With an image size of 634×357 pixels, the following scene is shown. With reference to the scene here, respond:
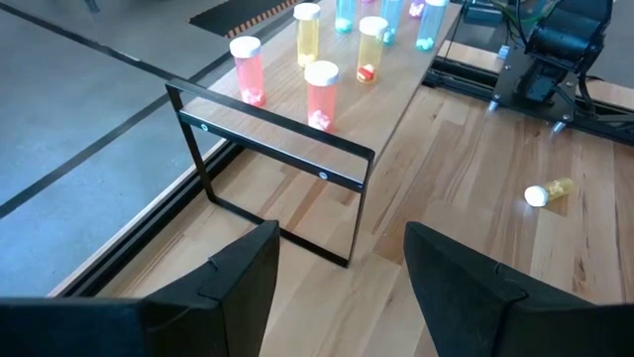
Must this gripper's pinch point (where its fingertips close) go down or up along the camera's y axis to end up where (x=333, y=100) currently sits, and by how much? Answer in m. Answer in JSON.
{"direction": "up", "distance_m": 0.088}

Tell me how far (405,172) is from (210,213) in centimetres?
27.4

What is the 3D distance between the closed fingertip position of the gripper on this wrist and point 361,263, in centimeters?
27.6

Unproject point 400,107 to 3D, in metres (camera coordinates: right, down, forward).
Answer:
(0.082, -0.073, 0.320)

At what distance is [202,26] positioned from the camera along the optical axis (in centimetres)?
250.2

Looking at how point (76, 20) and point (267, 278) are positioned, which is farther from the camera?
point (76, 20)

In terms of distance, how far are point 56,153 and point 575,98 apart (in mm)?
2028

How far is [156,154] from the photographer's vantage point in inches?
62.67

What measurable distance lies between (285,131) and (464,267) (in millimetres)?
241

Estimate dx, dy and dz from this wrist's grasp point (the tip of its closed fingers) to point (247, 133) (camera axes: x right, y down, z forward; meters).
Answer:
(-0.076, -0.063, 0.185)

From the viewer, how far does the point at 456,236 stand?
395 millimetres

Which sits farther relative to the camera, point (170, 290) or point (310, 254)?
point (310, 254)

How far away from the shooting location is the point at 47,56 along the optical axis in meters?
2.13

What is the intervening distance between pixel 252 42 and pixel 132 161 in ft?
5.05

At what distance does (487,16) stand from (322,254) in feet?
7.58

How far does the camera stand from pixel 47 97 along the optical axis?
1.85m

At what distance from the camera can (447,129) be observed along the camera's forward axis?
0.52m

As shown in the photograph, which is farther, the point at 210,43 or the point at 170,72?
the point at 210,43

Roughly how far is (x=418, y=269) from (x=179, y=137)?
1.77 m

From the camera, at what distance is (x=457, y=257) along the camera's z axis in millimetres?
78

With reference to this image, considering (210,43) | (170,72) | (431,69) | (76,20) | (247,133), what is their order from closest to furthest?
(247,133) < (431,69) < (170,72) < (210,43) < (76,20)

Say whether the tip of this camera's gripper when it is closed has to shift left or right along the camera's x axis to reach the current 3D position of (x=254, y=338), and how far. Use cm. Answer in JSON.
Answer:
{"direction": "left", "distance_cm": 2.6}

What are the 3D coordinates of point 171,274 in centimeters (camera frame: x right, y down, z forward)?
(-16.6, 10.5, 35.9)

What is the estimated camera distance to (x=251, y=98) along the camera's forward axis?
0.32 meters

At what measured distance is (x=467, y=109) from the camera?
21.93 inches

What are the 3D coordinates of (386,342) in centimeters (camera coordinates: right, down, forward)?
(6.8, 16.1, 31.9)

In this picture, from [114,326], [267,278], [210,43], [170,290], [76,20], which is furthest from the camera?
[76,20]
